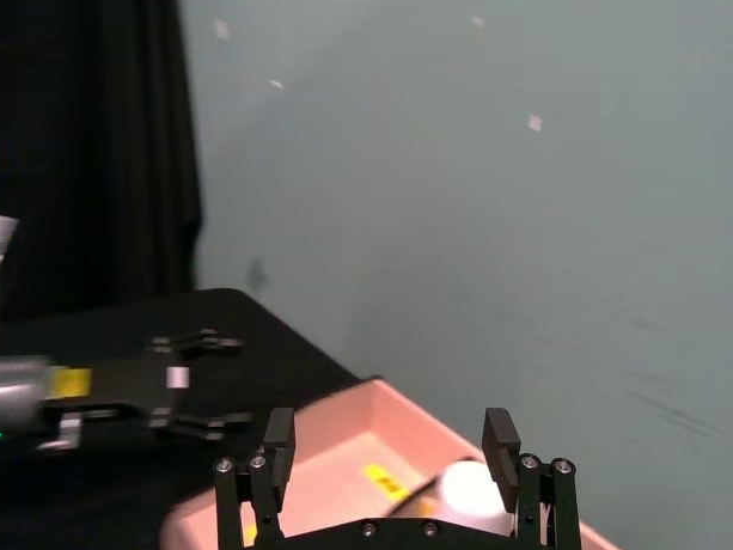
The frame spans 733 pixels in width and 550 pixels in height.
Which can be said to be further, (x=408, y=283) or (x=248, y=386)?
(x=248, y=386)

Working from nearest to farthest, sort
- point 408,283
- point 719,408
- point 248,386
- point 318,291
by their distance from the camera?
point 719,408 < point 408,283 < point 248,386 < point 318,291

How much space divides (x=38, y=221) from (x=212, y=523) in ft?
2.470

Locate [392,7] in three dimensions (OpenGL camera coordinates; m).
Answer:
(0.029, 0.294, -0.513)

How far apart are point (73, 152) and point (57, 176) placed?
5.2cm

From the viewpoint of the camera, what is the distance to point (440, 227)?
0.513 meters

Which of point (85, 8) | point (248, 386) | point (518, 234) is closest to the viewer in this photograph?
point (518, 234)

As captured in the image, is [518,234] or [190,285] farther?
[190,285]

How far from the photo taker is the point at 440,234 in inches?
20.26

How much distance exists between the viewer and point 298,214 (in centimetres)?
71.7

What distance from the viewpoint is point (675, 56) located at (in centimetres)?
32.7

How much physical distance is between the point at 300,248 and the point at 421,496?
19.06 inches

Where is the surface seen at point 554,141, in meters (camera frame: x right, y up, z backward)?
(0.161, 0.115, -0.402)

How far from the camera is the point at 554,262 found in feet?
1.380

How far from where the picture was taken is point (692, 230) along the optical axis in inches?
13.22

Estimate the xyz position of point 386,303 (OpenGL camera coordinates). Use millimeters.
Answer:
(26, -36, -599)

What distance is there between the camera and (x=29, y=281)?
0.851 m

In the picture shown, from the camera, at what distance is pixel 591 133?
0.378m

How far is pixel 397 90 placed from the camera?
20.77 inches

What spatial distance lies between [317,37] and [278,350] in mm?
441

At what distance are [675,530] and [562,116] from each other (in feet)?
1.153

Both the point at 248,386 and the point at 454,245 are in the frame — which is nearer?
the point at 454,245

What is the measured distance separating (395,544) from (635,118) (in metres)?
0.364
